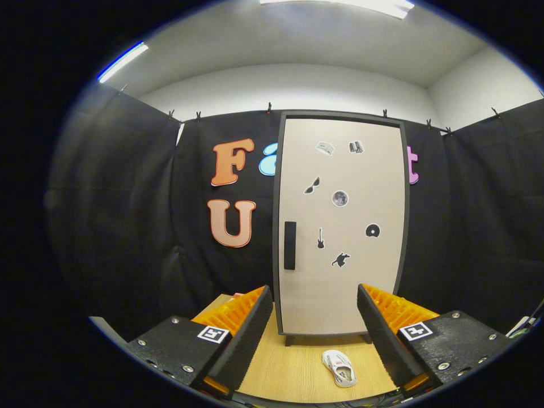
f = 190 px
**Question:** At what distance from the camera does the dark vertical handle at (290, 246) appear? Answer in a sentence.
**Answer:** Its depth is about 46.1 cm.

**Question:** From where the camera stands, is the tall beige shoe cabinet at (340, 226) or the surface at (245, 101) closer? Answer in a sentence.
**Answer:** The tall beige shoe cabinet at (340, 226) is closest.

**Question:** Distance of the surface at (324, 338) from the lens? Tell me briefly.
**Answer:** Close to 52.9 cm.

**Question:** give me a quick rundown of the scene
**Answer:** A tall beige cabinet with a dark frame, a dark handle and several stickers on its door stands on a wood-look surface in front of black curtains. Colorful letters hang on the curtain behind it, and a single white shoe sits in front of the cabinet. Two gripper jaws with orange parts and black-and-white markers come in from the bottom of the view.

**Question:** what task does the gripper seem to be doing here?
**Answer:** Probably putting a shoe away in the cabinet

